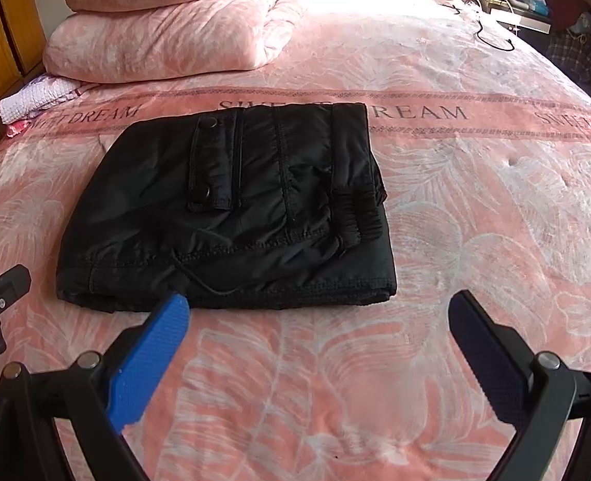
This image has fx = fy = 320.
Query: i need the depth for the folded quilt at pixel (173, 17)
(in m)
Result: The distance from the camera to the folded quilt at pixel (173, 17) is 0.495 metres.
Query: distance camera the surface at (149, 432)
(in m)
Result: The distance between the camera and the surface at (149, 432) comes out to 0.182 metres.
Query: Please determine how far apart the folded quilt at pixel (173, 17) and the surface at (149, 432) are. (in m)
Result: distance from the folded quilt at pixel (173, 17) to the surface at (149, 432) is roughly 0.679 metres
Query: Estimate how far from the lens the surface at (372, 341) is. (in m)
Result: From the lens, the surface at (372, 341) is about 0.215 metres away.
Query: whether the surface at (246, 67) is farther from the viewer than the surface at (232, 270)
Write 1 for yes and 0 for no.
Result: 1
